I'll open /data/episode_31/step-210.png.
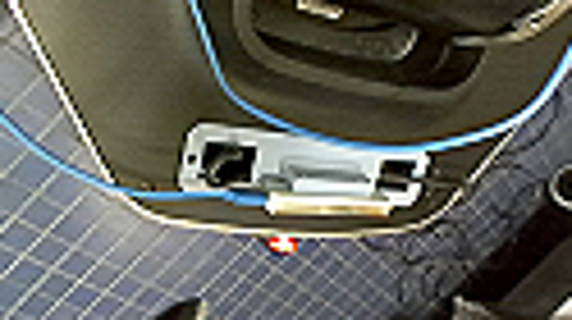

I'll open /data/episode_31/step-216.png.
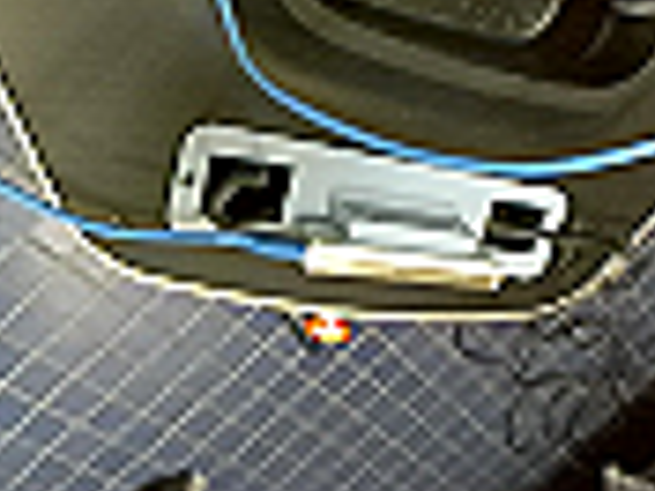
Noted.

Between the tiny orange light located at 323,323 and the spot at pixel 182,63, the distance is 6.3 in.
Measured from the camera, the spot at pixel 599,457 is 46.3 in away.
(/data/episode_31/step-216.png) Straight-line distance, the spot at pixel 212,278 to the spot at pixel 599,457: 42.2 in.
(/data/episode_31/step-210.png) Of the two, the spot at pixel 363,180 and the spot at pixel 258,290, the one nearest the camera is the spot at pixel 363,180.
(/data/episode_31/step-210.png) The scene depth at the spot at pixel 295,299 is 35.1 in.
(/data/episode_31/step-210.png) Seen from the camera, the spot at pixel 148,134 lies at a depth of 10.7 in.
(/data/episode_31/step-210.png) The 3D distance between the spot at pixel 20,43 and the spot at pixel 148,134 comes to 13.9 in.
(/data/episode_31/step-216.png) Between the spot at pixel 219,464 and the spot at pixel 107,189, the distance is 25.6 in.
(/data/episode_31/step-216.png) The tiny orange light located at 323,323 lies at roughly 14.3 in from the camera.
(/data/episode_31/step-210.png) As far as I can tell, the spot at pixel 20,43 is 19.3 in from the camera.
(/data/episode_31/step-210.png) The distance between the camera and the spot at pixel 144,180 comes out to 11.0 in.
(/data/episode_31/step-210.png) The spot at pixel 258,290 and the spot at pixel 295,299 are 3.9 in apart.
